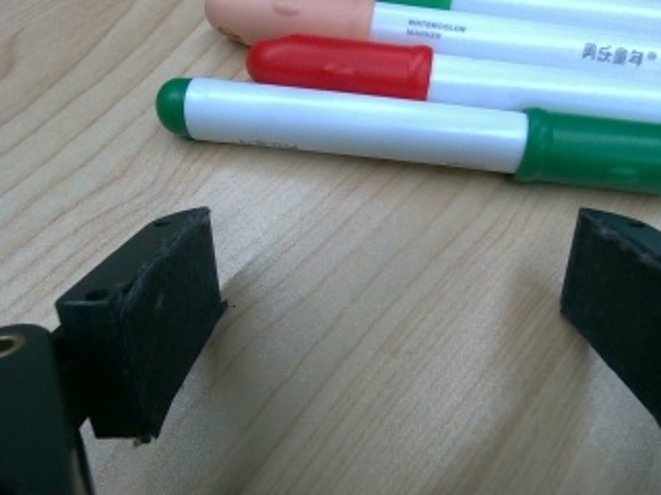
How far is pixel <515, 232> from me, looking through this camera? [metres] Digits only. 0.106
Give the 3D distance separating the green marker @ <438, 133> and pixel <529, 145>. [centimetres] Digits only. 2.1
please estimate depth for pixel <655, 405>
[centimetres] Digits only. 6.3
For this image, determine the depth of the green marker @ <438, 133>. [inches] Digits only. 4.0
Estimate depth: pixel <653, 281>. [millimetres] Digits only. 62
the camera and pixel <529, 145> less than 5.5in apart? yes
